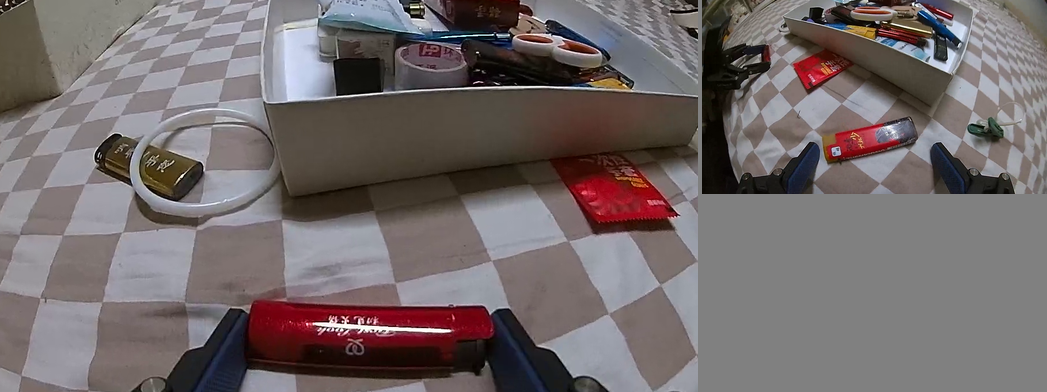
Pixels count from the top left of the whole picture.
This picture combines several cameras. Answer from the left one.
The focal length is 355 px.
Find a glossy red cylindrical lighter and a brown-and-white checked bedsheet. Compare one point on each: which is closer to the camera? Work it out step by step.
Glossy red cylindrical lighter: at (366, 334), depth ≈ 10.2 cm
Brown-and-white checked bedsheet: at (369, 242), depth ≈ 13.8 cm
Compare the depths: 10.2 < 13.8
Answer: glossy red cylindrical lighter
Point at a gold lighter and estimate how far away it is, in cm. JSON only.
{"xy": [150, 167], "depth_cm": 15.3}
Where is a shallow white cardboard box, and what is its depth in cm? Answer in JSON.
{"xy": [485, 131], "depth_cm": 14.6}
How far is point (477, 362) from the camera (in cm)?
10.1
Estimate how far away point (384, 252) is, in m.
0.134
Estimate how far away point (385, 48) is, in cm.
20.9
